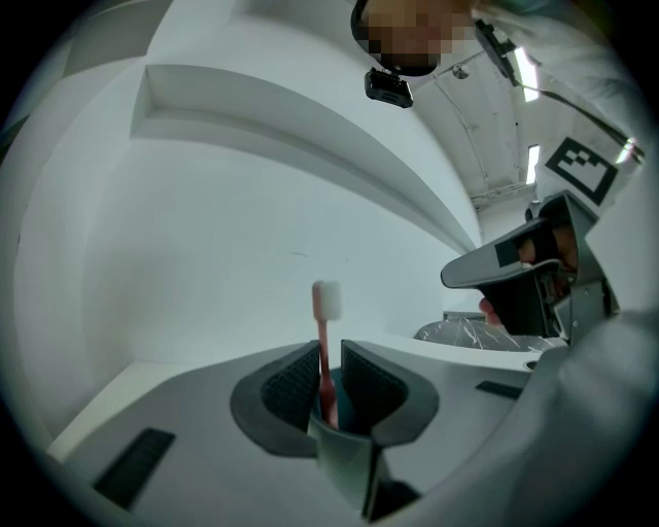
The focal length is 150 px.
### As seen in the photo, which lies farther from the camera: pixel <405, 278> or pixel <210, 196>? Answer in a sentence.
Of pixel <405, 278> and pixel <210, 196>, the one sitting further away is pixel <405, 278>.

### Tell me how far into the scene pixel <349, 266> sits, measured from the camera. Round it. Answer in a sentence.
From the lens, pixel <349, 266> is about 53 cm away.

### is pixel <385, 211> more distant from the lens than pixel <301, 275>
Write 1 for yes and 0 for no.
1

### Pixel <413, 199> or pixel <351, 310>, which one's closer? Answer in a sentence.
From the camera's viewpoint, the closer of pixel <351, 310> and pixel <413, 199> is pixel <351, 310>.

